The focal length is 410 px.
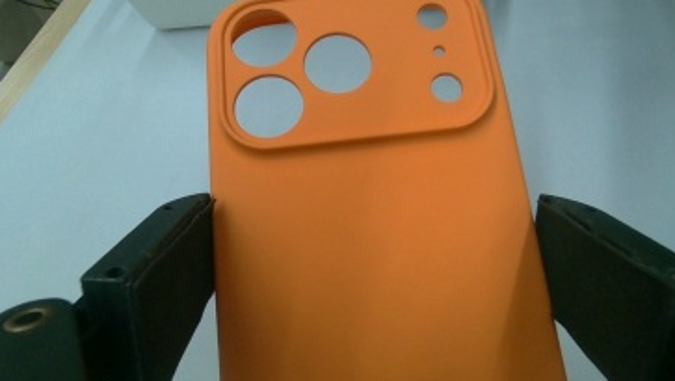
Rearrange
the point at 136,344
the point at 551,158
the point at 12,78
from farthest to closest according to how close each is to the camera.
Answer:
the point at 12,78 → the point at 551,158 → the point at 136,344

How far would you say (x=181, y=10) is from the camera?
0.316 meters

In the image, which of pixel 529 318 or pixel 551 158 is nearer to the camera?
pixel 529 318

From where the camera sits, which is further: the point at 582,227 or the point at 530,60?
the point at 530,60

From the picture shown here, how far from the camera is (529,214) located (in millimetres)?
86

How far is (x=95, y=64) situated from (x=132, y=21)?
54 mm

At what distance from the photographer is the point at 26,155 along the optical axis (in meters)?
0.320

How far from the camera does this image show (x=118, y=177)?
0.914ft

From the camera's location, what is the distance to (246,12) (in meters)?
0.097

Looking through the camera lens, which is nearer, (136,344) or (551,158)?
(136,344)

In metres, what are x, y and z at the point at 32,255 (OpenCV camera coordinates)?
(-0.205, 0.044, 0.265)

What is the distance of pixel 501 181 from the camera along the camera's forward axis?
0.286 ft

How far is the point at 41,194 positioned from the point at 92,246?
3.10 inches

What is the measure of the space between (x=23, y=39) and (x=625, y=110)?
1.926 metres

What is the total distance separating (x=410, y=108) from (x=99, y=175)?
0.885 ft

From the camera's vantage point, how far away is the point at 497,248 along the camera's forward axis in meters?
0.084

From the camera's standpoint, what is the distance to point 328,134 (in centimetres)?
8.8

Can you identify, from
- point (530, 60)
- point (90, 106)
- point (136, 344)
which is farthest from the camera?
point (90, 106)

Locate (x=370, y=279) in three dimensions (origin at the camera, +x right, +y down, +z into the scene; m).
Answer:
(0.007, 0.018, 0.083)

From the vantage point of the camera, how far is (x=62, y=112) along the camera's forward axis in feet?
1.097

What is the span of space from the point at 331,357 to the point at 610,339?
0.159 ft

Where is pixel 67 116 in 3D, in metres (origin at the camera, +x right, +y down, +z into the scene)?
(-0.225, -0.062, 0.330)

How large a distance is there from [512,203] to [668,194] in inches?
5.55
